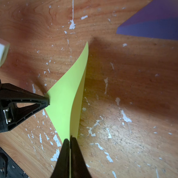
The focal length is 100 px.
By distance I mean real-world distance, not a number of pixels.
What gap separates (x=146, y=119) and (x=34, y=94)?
0.17m

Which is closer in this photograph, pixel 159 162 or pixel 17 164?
pixel 159 162

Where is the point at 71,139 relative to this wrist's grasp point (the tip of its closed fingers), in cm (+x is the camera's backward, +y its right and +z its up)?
(0.7, 0.3, 0.7)

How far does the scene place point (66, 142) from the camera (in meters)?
0.08

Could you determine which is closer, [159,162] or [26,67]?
[159,162]

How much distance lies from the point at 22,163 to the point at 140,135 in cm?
30.1

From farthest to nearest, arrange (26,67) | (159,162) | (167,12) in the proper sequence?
(26,67), (159,162), (167,12)

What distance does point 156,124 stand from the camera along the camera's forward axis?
0.437 ft

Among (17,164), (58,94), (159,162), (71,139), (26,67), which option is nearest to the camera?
(71,139)

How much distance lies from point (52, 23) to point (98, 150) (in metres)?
0.21

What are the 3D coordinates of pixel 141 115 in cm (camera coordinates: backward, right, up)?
(-13.7, 6.1, -3.0)

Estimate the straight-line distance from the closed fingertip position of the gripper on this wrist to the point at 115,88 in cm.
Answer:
8.7

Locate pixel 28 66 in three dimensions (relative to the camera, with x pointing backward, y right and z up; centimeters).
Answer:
(-19.6, -13.2, 4.7)

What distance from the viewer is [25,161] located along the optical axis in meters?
0.24

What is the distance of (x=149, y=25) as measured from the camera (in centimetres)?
12.3

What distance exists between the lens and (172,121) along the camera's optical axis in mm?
128

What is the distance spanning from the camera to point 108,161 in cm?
15.9

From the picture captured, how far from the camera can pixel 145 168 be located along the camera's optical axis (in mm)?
144

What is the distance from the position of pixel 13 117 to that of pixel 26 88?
77 mm

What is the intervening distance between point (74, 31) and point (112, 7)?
57 millimetres

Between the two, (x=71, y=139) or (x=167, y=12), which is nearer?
(x=71, y=139)

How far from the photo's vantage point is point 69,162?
74mm

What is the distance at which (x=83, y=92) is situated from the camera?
0.522 feet

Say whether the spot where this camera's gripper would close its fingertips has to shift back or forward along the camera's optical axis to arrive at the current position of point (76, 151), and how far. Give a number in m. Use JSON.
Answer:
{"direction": "back", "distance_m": 0.019}

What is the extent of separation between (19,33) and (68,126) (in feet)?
0.70

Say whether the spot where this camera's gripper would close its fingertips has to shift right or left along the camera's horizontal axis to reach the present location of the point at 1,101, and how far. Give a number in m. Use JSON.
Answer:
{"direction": "left", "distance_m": 0.110}

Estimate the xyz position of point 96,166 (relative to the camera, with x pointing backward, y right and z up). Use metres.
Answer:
(-0.167, 0.010, -0.116)
